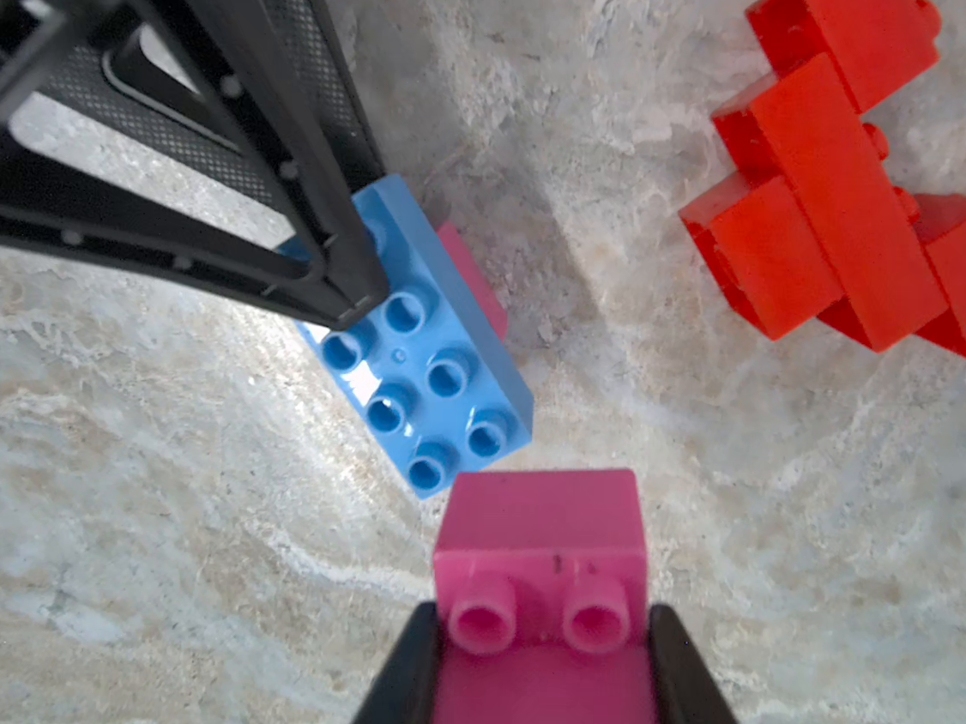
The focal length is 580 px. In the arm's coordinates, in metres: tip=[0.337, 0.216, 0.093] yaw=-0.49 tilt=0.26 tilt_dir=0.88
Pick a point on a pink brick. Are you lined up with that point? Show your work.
Pink brick: at (541, 529)
Going straight down, the gripper lands at: (561, 635)
Error right in the image ≈ -0.004 m
Error up in the image ≈ 0.020 m
Image right, in the arm's axes = (cos(yaw), sin(yaw)) = (cos(-0.49), sin(-0.49)) = (0.882, -0.471)
Image up, in the arm's axes = (-sin(yaw), cos(yaw)) = (0.471, 0.882)
Move = error right × image right + error up × image up = -0.004 × (0.882, -0.471) + 0.020 × (0.471, 0.882) = (0.006, 0.020) m
New position = tip + move = (0.337, 0.216) + (0.006, 0.020) = (0.343, 0.236) m
Distance to move = √(0.006² + 0.020²) = 0.021 m
Lined up (within 0.02 m)? 0.021 ≥ 0.02, so no
